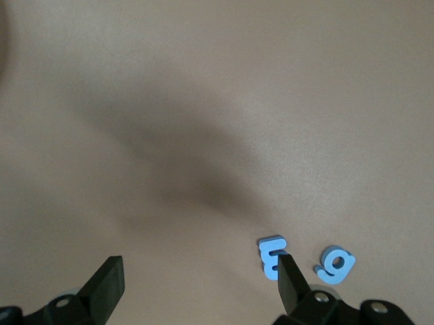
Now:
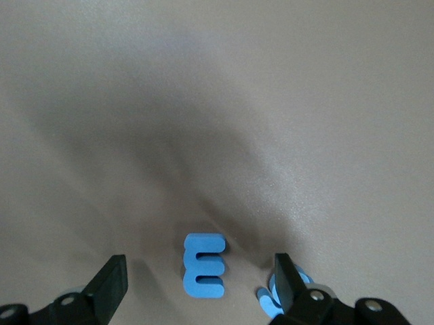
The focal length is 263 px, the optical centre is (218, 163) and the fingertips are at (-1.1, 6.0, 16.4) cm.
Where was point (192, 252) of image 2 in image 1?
[265, 252]
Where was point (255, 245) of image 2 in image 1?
[304, 237]
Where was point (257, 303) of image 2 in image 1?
[316, 276]
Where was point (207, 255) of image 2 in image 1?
[275, 251]
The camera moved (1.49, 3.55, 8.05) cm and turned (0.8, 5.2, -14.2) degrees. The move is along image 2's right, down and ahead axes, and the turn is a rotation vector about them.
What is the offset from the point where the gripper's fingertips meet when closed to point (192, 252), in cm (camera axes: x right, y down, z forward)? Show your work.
Match in image 1: (265, 252)
Lens distortion: small
Without the rotation = (265, 252) rotated by (-0.8, -5.2, 14.2) degrees = (218, 261)
Parallax in x = 218 − 192 = 26 px
Pixels from centre = 218 − 218 = 0 px
Depth = (focal length × move right − pixels from centre × move ahead) / parallax = (263 × 1.49 − 0 × 8.05) / 26 = (391.87 − 0) / 26 = 391.87 / 26 = 15.1 cm
Right of the camera = (x − centre x) × depth / focal length = (192 − 218) × 15.1 / 263 = -1.5 cm
Down from the camera = (y − centre y) × depth / focal length = (252 − 163) × 15.1 / 263 = 5.1 cm
Offset = (right, down, depth) − fingertips = (-1.5, 5.1, 15.1) − (-1.1, 6.0, 16.4) = (-0.4, -0.9, -1.3) cm
Between the fingers? yes
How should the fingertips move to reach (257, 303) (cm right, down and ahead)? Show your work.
Match in image 1: (316, 276)
Lens distortion: small
Without the rotation = (316, 276) rotated by (-0.8, -5.2, 14.2) degrees = (260, 295)
Parallax in y = 295 − 303 = -8 px, too small to triangulate
Estimated depth ≈ 15.8 cm
Right of the camera = (x − centre x) × depth / focal length = (257 − 218) × 15.8 / 263 = 2.3 cm
Down from the camera = (y − centre y) × depth / focal length = (303 − 163) × 15.8 / 263 = 8.4 cm
Offset = (right, down, depth) − fingertips = (2.3, 8.4, 15.8) − (-1.1, 6.0, 16.4) = (3.4, 2.4, -0.6) cm
Between the fingers? no
